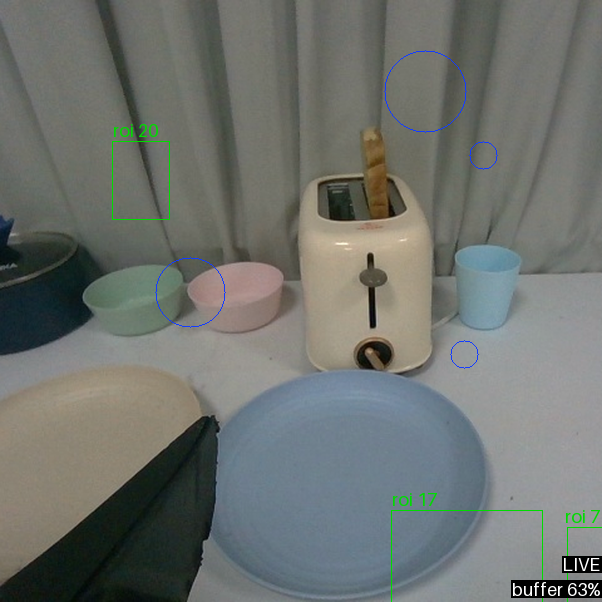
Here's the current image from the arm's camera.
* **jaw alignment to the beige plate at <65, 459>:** 264 mm left, 260 mm down
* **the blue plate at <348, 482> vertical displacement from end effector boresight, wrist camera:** 255 mm down
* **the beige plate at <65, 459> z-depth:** 429 mm
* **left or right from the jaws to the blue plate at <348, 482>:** left
